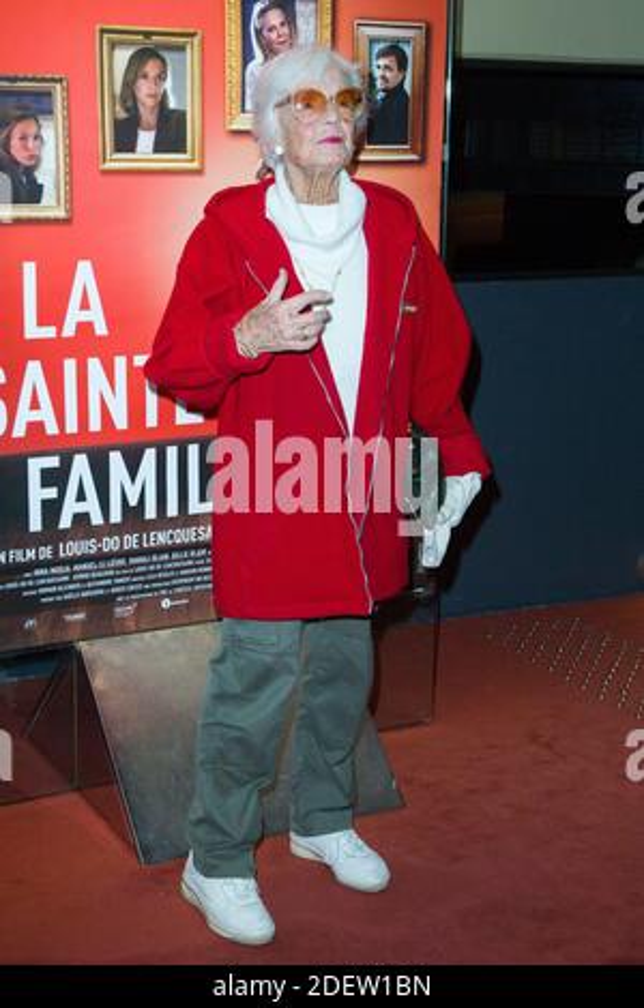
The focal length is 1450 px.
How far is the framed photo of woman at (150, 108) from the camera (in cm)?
264.8
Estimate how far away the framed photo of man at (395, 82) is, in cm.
291.0
